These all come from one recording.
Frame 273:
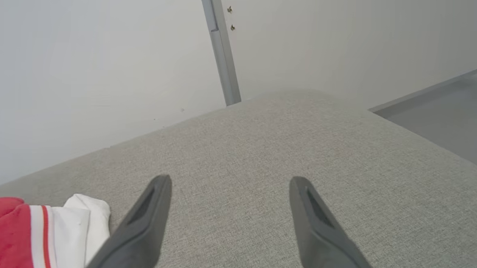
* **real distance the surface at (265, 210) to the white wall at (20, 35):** 509 mm
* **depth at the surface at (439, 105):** 1069 mm
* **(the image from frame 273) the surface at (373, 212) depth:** 265 mm
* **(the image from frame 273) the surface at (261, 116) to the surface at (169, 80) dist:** 263 mm
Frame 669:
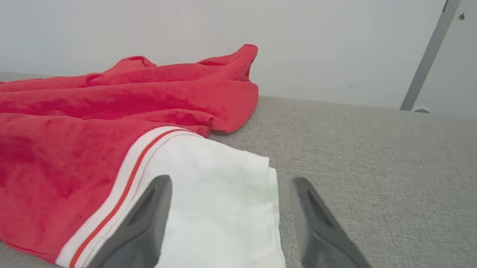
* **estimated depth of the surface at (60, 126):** 219 mm
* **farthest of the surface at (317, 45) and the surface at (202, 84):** the surface at (317, 45)
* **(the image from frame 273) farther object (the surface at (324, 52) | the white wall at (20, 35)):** the surface at (324, 52)
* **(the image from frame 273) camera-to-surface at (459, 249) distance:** 227 mm
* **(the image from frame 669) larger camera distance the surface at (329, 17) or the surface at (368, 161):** the surface at (329, 17)
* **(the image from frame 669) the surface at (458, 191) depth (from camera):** 266 mm
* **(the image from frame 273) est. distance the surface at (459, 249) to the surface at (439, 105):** 1013 mm
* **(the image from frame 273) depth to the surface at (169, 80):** 626 mm
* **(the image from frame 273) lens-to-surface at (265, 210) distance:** 281 mm
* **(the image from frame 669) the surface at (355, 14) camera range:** 482 mm
